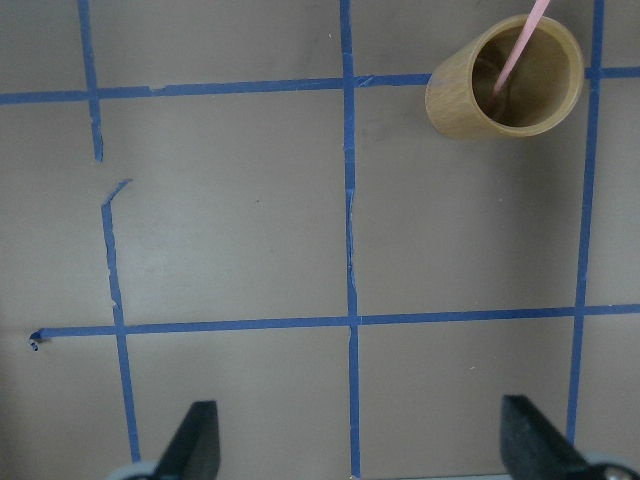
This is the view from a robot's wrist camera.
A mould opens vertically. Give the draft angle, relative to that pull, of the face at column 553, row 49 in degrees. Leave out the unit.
6
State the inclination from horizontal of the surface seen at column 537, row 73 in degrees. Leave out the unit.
90
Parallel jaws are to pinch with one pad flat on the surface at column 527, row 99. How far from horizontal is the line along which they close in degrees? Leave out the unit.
1
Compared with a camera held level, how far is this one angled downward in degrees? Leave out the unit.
79
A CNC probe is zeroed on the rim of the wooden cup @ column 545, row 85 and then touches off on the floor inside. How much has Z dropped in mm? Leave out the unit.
122
